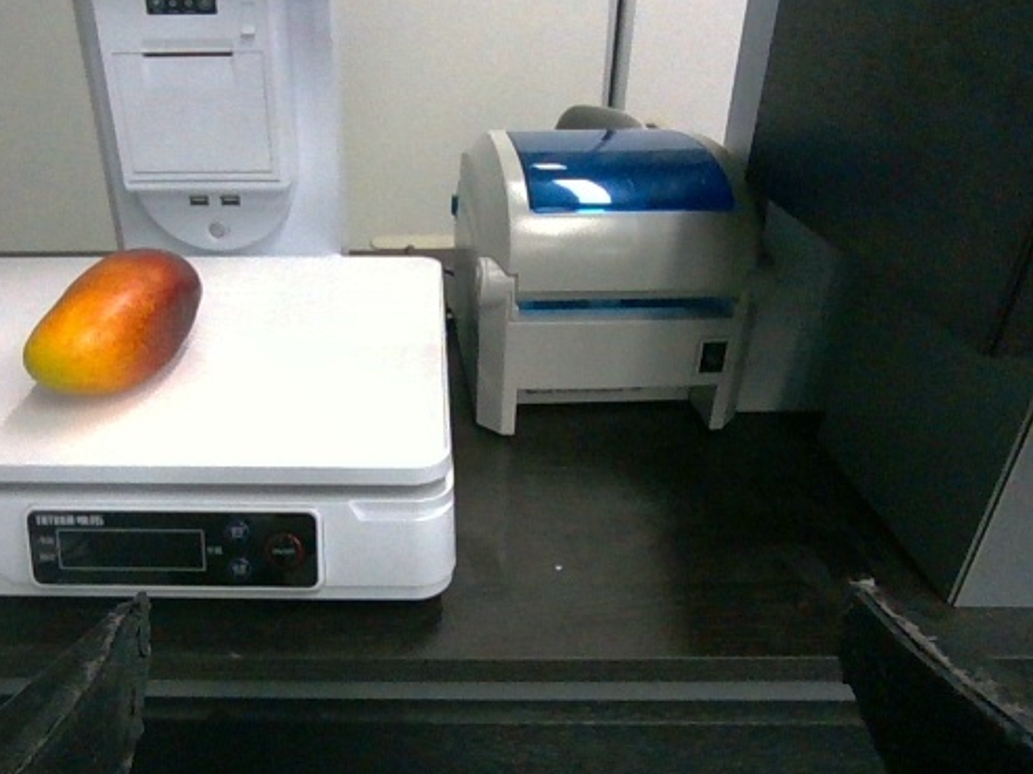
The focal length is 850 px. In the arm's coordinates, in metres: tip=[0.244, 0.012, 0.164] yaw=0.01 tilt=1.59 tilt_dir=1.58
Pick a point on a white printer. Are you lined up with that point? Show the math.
White printer: at (607, 243)
Where the gripper would land if it went straight down: below the picture
Gap right in the picture ≈ 0.106 m
Gap up in the picture ≈ 0.416 m
Picture right, in the arm's axes = (cos(yaw), sin(yaw)) = (cos(0.01), sin(0.01)) = (1.000, 0.010)
Picture up, in the arm's axes = (-sin(yaw), cos(yaw)) = (-0.010, 1.000)
Move = gap right × picture right + gap up × picture up = 0.106 × (1.000, 0.010) + 0.416 × (-0.010, 1.000) = (0.102, 0.417) m
Target = tip + move = (0.244, 0.012) + (0.102, 0.417) = (0.346, 0.429) m
Distance to move = √(0.102² + 0.417²) = 0.429 m
Lined up (within 0.02 m)? 0.429 ≥ 0.02, so no
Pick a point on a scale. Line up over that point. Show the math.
Scale: at (155, 494)
Where the gripper would land if it went straight down: below the picture
Gap right in the picture ≈ -0.122 m
Gap up in the picture ≈ 0.237 m
Picture right, in the arm's axes = (cos(yaw), sin(yaw)) = (cos(0.01), sin(0.01)) = (1.000, 0.010)
Picture up, in the arm's axes = (-sin(yaw), cos(yaw)) = (-0.010, 1.000)
Move = gap right × picture right + gap up × picture up = -0.122 × (1.000, 0.010) + 0.237 × (-0.010, 1.000) = (-0.124, 0.236) m
Target = tip + move = (0.244, 0.012) + (-0.124, 0.236) = (0.120, 0.248) m
Distance to move = √((-0.124)² + 0.236²) = 0.267 m
Lined up before the move (within 0.02 m)? 0.267 ≥ 0.02, so no
